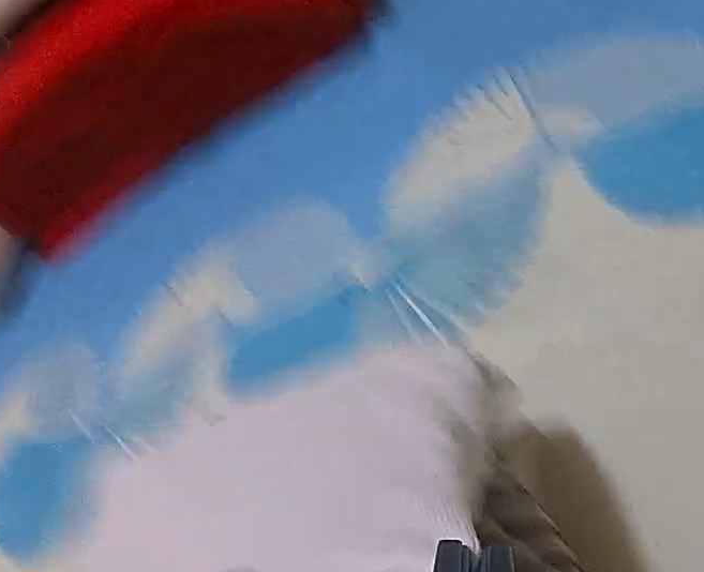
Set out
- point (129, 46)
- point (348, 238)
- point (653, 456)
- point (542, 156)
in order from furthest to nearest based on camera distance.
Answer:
point (129, 46) > point (348, 238) > point (542, 156) > point (653, 456)

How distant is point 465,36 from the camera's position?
2.584 ft

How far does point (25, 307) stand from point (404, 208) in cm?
69.5

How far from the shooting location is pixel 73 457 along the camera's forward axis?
2.230ft

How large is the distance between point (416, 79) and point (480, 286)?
35.5cm

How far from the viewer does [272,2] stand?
35.30 inches

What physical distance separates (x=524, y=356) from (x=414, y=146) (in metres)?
0.30

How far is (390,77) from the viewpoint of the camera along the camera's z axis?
82.3 centimetres

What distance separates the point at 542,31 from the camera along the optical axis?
69.2cm

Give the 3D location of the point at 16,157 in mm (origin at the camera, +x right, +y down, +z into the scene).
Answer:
(-454, -177, 999)

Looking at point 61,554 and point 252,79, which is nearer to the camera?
point 61,554

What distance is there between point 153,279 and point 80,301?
0.17 m

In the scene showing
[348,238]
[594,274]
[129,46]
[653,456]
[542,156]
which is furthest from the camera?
[129,46]

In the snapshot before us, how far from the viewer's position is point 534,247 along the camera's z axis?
486 mm

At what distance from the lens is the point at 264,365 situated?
0.58 m

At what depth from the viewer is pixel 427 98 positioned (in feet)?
2.40

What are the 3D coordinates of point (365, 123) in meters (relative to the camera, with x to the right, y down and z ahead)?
(0.011, -0.160, 0.775)

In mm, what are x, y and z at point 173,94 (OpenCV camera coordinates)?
(-229, -241, 970)

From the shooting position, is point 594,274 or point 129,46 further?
point 129,46

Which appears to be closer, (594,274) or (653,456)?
(653,456)

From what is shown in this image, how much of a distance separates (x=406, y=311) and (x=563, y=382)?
151 mm

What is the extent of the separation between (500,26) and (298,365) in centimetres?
41.5

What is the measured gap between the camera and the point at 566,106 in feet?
1.90
